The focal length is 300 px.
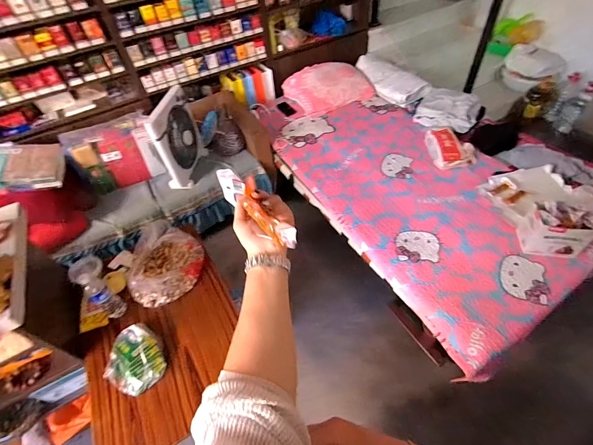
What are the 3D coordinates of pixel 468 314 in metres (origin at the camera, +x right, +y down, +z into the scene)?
(0.575, 0.308, 1.007)

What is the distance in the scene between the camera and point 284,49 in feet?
5.982

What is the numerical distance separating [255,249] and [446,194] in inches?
45.11

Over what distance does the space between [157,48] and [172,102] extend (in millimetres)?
398

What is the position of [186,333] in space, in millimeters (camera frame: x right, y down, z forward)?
(-366, 371, 1008)

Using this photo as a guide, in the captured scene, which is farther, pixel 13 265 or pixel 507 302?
pixel 507 302

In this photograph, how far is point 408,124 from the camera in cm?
159.6

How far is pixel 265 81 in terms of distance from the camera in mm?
1839

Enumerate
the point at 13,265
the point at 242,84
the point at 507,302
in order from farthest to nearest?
1. the point at 242,84
2. the point at 507,302
3. the point at 13,265

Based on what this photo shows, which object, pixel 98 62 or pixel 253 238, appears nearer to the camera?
pixel 253 238

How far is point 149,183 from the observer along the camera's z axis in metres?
1.588

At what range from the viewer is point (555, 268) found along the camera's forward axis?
1.056 m

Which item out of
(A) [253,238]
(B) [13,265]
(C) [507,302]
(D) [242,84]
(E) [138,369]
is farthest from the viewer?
(D) [242,84]

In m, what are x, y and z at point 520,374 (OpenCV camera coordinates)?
(0.870, 0.590, 1.172)

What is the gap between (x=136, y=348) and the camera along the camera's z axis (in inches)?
36.08

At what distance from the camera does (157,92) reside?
1.651m

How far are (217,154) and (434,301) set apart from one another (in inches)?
49.89

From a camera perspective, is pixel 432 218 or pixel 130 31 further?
pixel 130 31

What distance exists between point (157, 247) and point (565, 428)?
1.610 meters

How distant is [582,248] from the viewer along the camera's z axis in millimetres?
1024

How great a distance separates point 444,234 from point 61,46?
5.993 ft

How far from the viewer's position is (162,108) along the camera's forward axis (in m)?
1.310

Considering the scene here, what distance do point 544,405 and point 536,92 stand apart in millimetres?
1850
